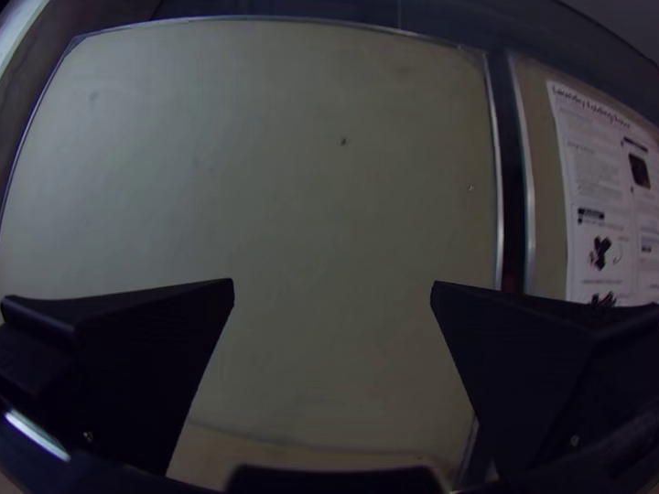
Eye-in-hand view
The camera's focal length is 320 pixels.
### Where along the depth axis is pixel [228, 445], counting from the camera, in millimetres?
500 mm

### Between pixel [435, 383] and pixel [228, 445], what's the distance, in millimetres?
436 mm

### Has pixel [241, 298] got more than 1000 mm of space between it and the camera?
No

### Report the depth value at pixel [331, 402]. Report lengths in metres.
0.591 m

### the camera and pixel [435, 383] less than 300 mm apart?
No

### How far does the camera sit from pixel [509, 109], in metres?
0.692 m

